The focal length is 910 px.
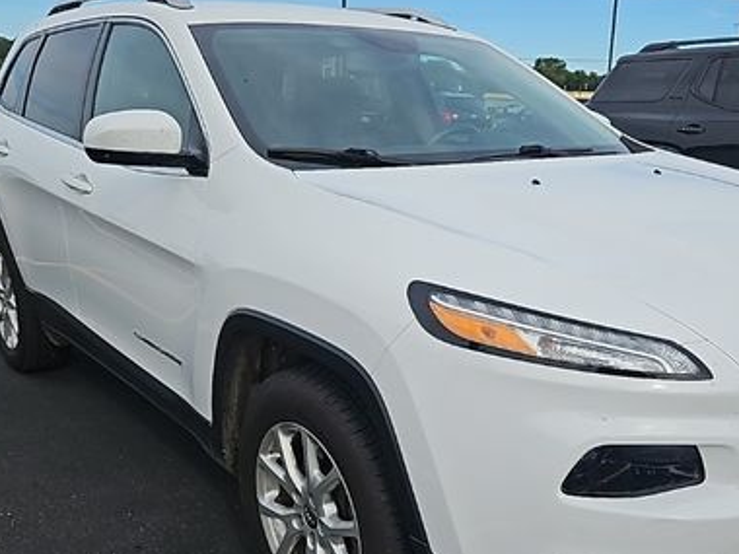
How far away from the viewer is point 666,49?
7.85 meters

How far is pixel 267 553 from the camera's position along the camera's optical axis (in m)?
2.57

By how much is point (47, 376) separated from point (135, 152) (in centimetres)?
232

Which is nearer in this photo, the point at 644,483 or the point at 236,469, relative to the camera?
the point at 644,483

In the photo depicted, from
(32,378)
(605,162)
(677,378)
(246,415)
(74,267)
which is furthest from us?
(32,378)

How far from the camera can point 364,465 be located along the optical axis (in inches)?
81.3

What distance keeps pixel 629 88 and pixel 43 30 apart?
16.6 feet

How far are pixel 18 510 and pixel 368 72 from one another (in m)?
1.95

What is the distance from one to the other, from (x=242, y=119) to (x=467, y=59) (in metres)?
1.19

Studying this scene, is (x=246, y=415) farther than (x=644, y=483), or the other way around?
(x=246, y=415)

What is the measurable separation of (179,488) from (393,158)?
5.05 feet

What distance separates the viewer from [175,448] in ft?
12.4

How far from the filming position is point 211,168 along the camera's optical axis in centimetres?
270

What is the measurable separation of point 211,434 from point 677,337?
1538 mm

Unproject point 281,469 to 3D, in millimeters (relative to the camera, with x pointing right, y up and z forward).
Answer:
(-236, -516, 2443)

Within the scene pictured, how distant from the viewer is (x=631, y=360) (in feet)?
5.83

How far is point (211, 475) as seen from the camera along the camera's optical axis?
3527 millimetres

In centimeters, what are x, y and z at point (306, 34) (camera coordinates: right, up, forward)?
(-21, 82, 322)

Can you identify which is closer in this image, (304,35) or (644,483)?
(644,483)

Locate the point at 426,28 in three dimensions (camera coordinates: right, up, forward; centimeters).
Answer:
(23, 99, 372)

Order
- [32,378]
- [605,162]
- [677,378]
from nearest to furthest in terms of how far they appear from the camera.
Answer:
[677,378], [605,162], [32,378]

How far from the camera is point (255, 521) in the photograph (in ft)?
8.50

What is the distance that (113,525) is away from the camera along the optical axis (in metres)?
3.15
